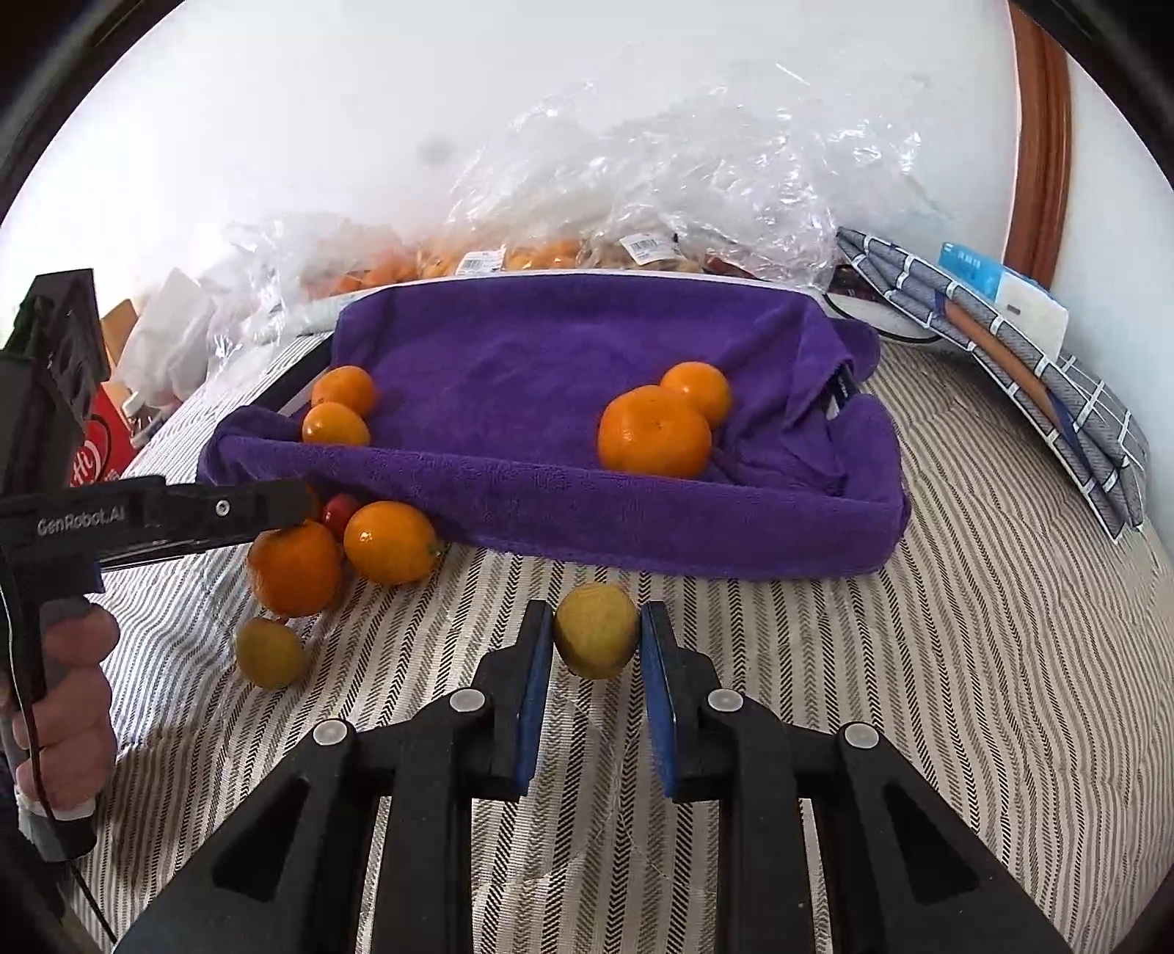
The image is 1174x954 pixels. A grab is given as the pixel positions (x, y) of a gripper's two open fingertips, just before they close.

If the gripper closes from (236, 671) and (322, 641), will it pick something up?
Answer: Yes

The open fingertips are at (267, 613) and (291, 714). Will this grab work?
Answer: No

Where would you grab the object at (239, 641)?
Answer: [[212, 696], [354, 617]]

